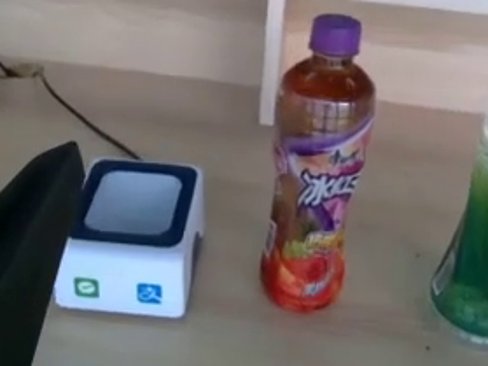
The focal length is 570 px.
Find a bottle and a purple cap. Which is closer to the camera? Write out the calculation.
Bottle: at (483, 281), depth: about 37.3 cm
Purple cap: at (334, 30), depth: about 30.0 cm
Depths: 30.0 < 37.3
Answer: purple cap
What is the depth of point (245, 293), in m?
0.443
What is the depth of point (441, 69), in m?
0.685
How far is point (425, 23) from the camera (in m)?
0.654
